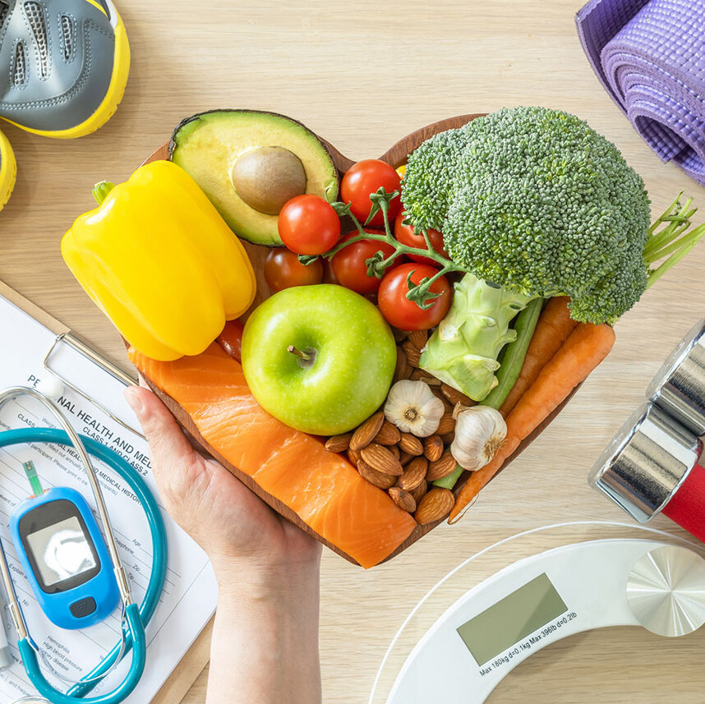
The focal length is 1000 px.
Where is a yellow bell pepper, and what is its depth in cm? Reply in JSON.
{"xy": [160, 261], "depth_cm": 50.7}
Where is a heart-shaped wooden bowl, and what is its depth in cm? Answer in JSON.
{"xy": [263, 294], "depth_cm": 56.2}
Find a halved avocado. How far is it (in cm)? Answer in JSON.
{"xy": [253, 166], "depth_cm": 51.0}
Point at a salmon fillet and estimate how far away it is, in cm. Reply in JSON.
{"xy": [282, 457], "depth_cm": 52.6}
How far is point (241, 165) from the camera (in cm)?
51.4
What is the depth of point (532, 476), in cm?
60.7
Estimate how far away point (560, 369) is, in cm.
52.7
